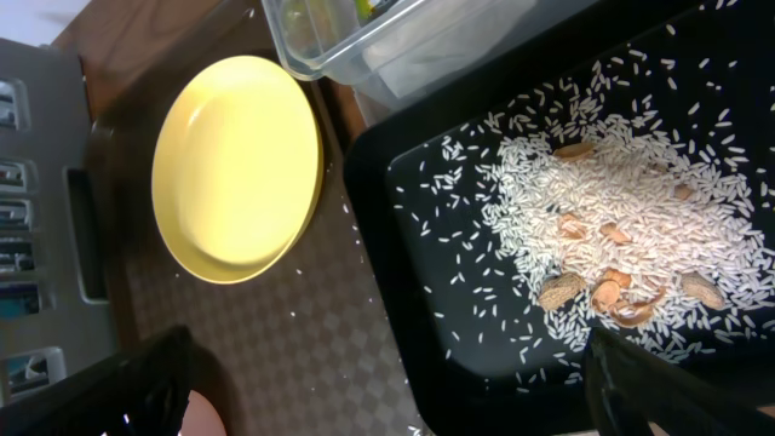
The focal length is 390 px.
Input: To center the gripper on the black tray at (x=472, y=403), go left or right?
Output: right
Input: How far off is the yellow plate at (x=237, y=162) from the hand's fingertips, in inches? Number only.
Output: 11.0
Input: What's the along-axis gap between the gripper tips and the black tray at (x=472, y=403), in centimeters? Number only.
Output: 9.8
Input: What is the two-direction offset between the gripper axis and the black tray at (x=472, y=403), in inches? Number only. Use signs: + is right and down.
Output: 2.1, 5.2
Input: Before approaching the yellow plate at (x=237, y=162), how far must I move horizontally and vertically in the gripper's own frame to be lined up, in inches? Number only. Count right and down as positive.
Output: -4.9, 1.0
